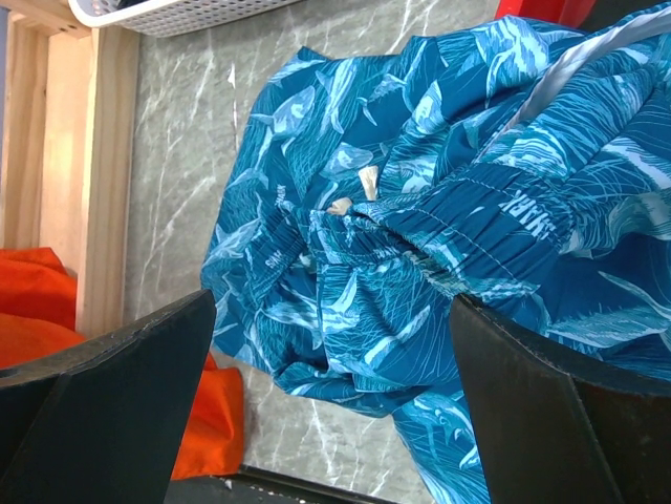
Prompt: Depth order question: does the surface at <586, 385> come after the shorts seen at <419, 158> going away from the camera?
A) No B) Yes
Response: A)

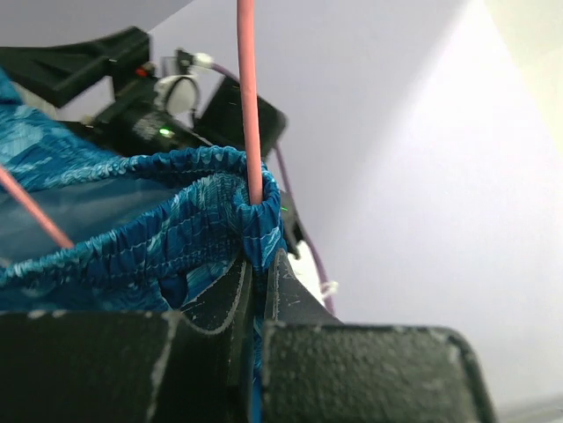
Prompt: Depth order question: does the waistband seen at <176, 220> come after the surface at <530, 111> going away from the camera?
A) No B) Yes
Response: A)

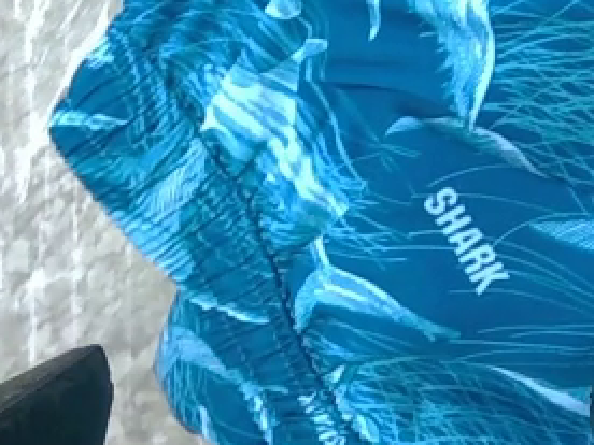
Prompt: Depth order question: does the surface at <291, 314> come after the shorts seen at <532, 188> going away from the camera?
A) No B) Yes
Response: B)

